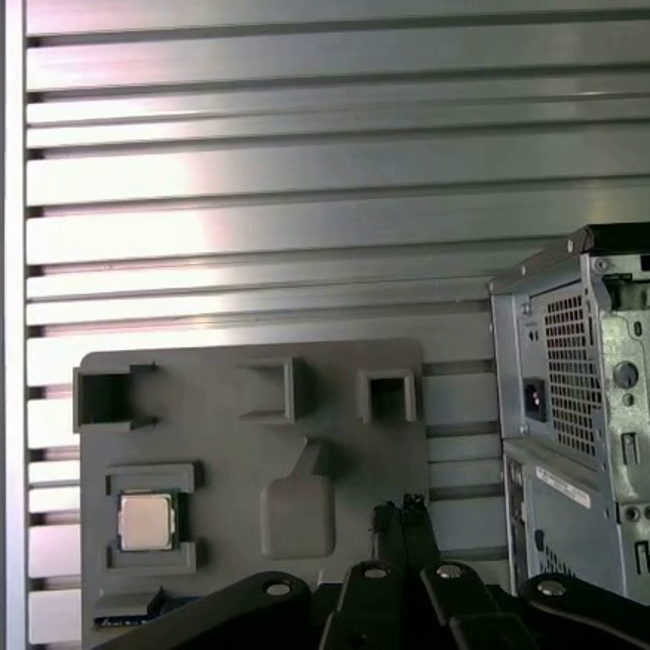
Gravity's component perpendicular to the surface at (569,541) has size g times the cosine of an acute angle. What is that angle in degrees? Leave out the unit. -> 89
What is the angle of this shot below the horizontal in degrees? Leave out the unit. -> 85
